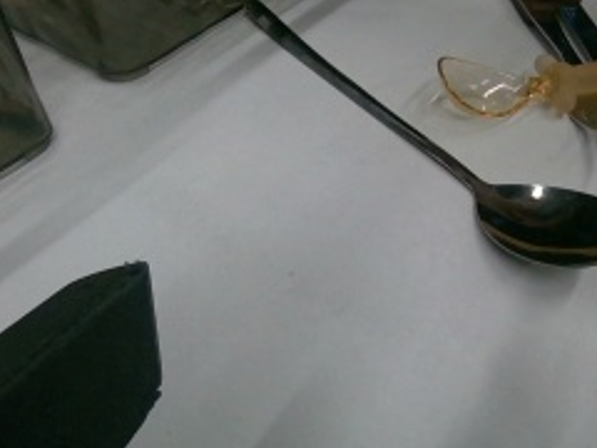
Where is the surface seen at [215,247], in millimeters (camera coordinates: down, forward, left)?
(7, 165, 24)

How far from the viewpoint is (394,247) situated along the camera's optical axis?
0.165 metres

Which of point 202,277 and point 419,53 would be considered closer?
point 202,277

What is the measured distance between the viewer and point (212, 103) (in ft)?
0.676

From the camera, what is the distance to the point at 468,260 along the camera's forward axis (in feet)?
0.530

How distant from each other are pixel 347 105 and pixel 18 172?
0.369ft

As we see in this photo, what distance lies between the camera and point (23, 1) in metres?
0.211

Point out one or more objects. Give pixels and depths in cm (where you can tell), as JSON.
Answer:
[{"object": "metal spoon", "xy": [541, 212], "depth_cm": 15.6}, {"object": "clear amber plastic spoon", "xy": [491, 85]}]

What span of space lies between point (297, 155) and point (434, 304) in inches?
2.82

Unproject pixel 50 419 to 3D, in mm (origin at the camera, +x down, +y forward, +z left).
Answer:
(23, 65, 28)

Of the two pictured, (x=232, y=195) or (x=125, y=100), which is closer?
(x=232, y=195)

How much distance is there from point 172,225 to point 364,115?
0.082 m

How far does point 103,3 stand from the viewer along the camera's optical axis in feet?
0.623

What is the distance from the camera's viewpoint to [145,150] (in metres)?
0.190

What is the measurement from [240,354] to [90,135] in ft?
0.322

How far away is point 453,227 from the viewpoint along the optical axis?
0.169 m

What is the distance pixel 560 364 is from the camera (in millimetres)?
139

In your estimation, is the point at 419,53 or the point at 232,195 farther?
the point at 419,53
